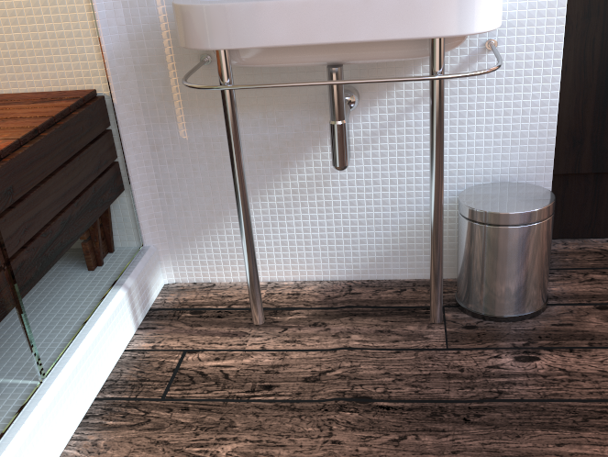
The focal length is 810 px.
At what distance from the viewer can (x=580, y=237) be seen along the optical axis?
2.33m

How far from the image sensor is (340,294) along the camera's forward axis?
2102mm

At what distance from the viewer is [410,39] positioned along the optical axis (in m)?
1.56

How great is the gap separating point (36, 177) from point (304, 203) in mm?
738

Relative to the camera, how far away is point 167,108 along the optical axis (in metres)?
2.03

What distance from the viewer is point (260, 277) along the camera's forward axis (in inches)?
86.8

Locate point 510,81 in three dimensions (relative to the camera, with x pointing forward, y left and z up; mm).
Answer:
(1909, -474, 336)

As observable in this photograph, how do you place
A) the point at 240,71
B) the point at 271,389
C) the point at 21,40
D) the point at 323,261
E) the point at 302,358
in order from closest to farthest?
1. the point at 21,40
2. the point at 271,389
3. the point at 302,358
4. the point at 240,71
5. the point at 323,261

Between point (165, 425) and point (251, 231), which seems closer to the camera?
point (165, 425)

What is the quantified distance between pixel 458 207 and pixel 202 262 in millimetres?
721

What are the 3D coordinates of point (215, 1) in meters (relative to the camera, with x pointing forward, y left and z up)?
(1.61, 0.17, 0.43)

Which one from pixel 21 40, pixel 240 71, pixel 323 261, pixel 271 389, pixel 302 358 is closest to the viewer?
pixel 21 40

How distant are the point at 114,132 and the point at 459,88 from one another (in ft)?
2.71

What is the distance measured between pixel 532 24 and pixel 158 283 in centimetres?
113

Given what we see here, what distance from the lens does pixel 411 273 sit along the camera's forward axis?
2148 millimetres

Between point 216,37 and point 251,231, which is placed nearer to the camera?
point 216,37

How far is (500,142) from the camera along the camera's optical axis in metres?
1.97

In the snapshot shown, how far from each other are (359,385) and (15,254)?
2.41 ft

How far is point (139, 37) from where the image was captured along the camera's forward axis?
1.96 meters

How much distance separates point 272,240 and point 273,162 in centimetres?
22

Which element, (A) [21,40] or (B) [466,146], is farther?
(B) [466,146]

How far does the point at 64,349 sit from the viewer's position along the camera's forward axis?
64.6 inches

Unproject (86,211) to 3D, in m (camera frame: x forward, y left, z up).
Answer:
(1.79, 0.48, 0.04)
